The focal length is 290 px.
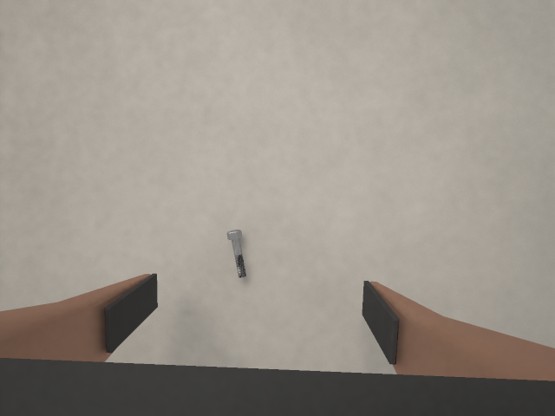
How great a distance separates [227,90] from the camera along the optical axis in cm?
13.4

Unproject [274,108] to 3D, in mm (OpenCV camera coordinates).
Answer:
(-1, -46, 135)

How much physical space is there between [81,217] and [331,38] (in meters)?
0.147

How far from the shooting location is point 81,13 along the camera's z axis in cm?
13.2

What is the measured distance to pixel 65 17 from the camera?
0.434 ft

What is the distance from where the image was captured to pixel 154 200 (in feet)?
0.461

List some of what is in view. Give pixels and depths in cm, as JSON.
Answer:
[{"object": "bolt", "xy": [238, 251], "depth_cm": 13.7}]

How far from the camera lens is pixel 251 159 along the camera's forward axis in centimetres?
13.7

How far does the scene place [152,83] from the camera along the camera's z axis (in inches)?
5.30

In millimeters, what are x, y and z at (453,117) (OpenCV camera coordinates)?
(81, -42, 134)

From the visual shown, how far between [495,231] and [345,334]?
88 mm

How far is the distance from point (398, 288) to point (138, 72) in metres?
0.162

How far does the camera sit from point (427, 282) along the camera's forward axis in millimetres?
142

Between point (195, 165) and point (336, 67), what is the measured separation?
0.262 ft

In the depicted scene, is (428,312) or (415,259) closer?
(428,312)

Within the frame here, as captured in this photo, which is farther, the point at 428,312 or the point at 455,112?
the point at 455,112

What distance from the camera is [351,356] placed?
0.482ft
